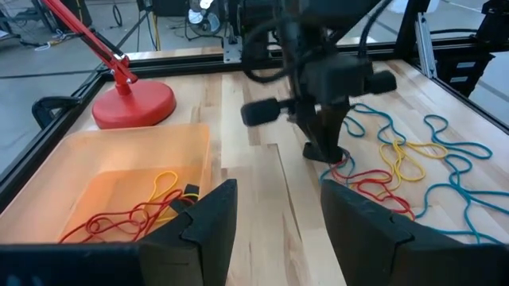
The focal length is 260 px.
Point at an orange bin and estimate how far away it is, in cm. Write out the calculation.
Pixel: (94, 177)
Edge pixels: (87, 132), (112, 212)
Size in the image = √((112 − 87)² + (212 − 132)²) = 84 px
Real size ≈ 11.2 cm
Depth = focal length × real size ÷ size in the image = 260 × 11.2 ÷ 84 = 34.7 cm
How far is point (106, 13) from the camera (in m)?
3.785
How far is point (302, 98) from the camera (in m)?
0.298
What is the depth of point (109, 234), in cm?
28.8
